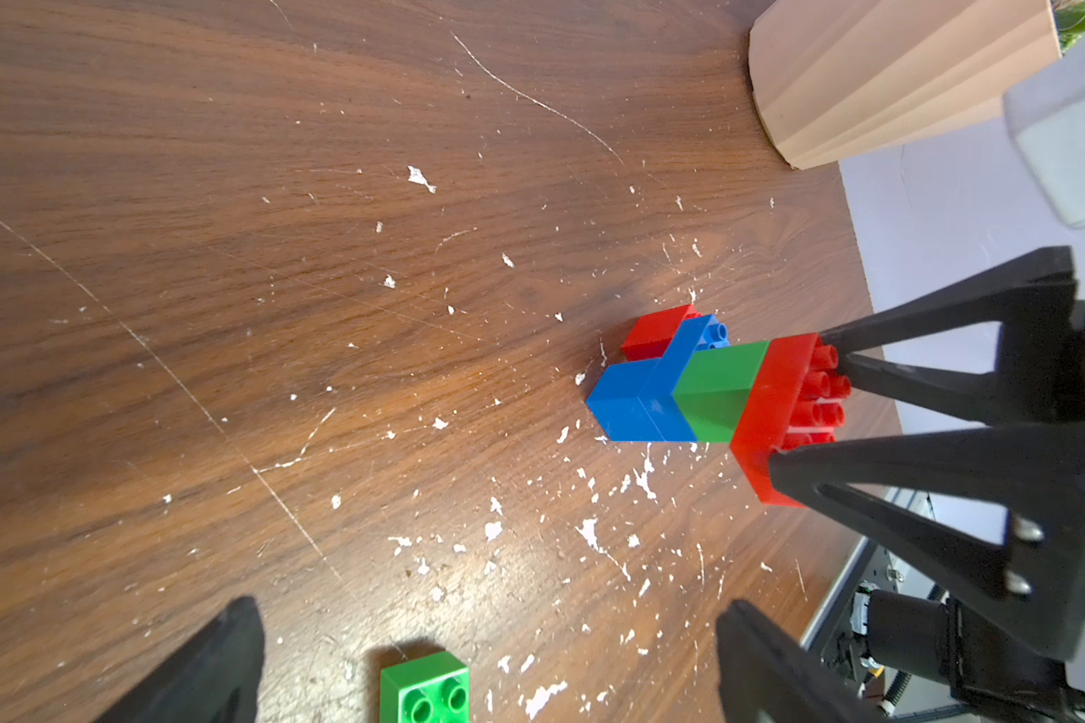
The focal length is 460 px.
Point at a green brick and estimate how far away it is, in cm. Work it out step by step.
Pixel: (422, 686)
Opposite edges: (380, 687), (469, 687)
Apparent span = 469 - 380 = 89 px
True span ≈ 3.5 cm
Distance = focal length · true span / apparent span = 460 · 3.5 / 89 = 18.1 cm
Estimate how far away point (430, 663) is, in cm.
19.5
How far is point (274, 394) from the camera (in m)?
0.180
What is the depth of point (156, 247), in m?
0.164
